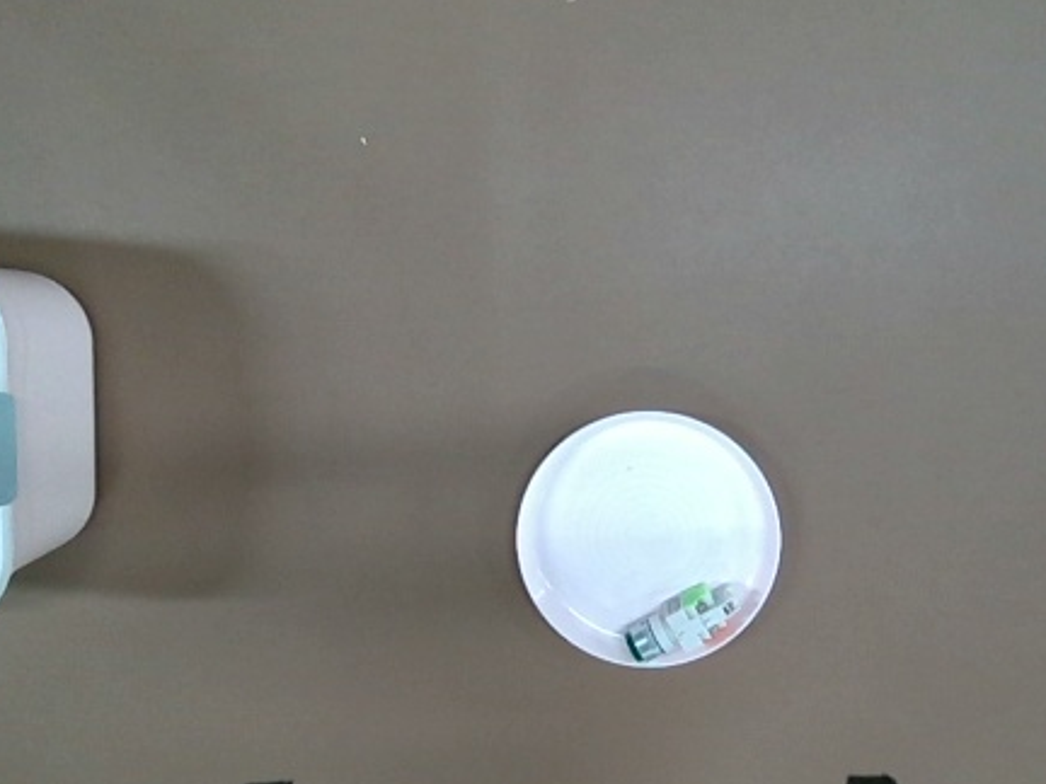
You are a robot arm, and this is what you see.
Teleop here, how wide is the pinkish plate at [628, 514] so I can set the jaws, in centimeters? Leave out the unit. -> 18.6
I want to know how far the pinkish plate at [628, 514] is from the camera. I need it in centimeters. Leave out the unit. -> 66.6
